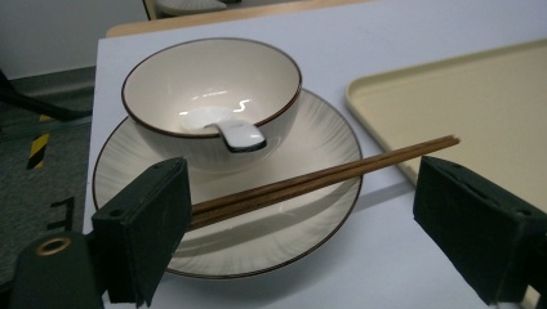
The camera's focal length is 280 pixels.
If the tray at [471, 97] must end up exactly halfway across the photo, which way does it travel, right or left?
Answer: left
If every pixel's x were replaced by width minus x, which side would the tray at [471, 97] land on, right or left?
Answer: left
